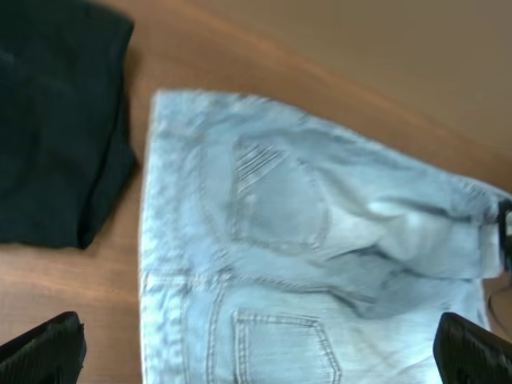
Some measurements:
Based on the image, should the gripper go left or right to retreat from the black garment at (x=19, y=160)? right
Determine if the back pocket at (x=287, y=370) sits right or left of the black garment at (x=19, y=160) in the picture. right
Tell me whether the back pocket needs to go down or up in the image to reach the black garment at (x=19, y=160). up
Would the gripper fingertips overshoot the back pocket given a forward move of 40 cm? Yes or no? yes
